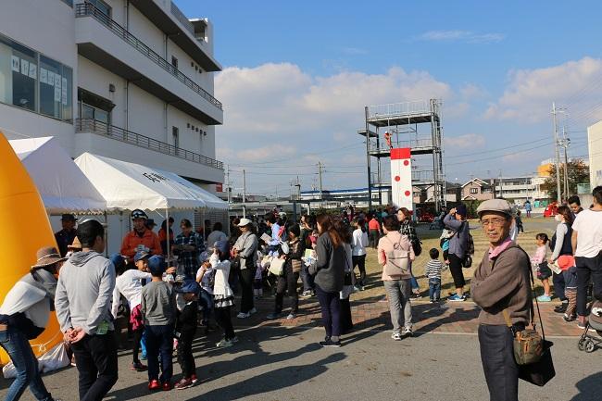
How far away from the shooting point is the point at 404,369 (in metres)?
5.20

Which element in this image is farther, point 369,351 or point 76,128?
point 76,128

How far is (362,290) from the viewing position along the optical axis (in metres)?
10.7

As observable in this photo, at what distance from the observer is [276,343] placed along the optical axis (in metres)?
6.43

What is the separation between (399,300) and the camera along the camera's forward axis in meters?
6.50

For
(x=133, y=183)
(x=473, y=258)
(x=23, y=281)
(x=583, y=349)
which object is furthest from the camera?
(x=473, y=258)

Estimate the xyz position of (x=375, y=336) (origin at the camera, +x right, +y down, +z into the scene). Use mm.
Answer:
(1142, 2085, 6660)

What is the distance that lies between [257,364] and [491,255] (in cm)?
357

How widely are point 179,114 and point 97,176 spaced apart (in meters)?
18.0

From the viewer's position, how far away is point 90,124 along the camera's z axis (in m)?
16.3

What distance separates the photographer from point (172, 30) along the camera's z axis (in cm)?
2397

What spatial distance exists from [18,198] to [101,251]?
264 cm

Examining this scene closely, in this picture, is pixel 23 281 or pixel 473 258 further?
pixel 473 258

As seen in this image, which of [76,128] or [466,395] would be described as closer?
[466,395]

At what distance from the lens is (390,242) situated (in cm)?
656

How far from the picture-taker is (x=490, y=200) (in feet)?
9.64

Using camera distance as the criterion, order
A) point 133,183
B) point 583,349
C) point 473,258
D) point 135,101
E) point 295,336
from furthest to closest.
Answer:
1. point 135,101
2. point 473,258
3. point 133,183
4. point 295,336
5. point 583,349

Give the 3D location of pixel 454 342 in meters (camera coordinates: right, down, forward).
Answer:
(2.19, 2.03, 6.22)

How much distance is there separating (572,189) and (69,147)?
5992cm

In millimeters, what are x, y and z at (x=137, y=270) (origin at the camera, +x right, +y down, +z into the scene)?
(-2221, 956, 5910)

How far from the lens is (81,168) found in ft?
30.1

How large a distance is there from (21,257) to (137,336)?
1.73 m

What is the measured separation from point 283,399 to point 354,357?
1577 millimetres
